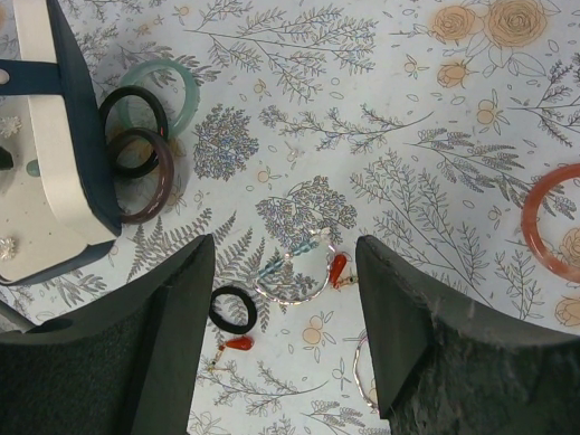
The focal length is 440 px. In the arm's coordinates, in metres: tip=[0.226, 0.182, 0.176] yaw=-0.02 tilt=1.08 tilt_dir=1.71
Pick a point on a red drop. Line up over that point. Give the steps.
Red drop: at (340, 262)
Spot straight below the gripper: (359, 258)
Offset right in the picture ~ -0.013 m
Offset up in the picture ~ -0.002 m
Picture right, in the arm's axes = (cos(yaw), sin(yaw)) = (cos(-0.02), sin(-0.02)) = (1.000, -0.020)
Picture up, in the arm's axes = (-sin(yaw), cos(yaw)) = (0.020, 1.000)
Move = offset right * picture right + offset up * picture up = -0.013 * (1.000, -0.020) + (-0.002) * (0.020, 1.000) = (-0.013, -0.002) m
New position = tip + move = (0.226, 0.182) + (-0.013, -0.002) = (0.213, 0.180) m
Length of the move = sqrt((-0.013)**2 + (-0.002)**2) = 0.013 m
Lined up before the move (within 0.02 m)? 0.013 < 0.02, so yes
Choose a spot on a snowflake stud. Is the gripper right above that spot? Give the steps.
Snowflake stud: at (9, 125)
Spot straight below the gripper: (359, 258)
Offset right in the picture ~ -0.290 m
Offset up in the picture ~ 0.115 m
Picture right, in the arm's axes = (cos(yaw), sin(yaw)) = (cos(-0.02), sin(-0.02)) = (1.000, -0.020)
Picture up, in the arm's axes = (-sin(yaw), cos(yaw)) = (0.020, 1.000)
Move = offset right * picture right + offset up * picture up = -0.290 * (1.000, -0.020) + 0.115 * (0.020, 1.000) = (-0.288, 0.121) m
New position = tip + move = (0.226, 0.182) + (-0.288, 0.121) = (-0.062, 0.303) m
Length of the move = sqrt((-0.288)**2 + 0.121**2) = 0.312 m
Lined up (within 0.02 m)? 0.312 >= 0.02, so no
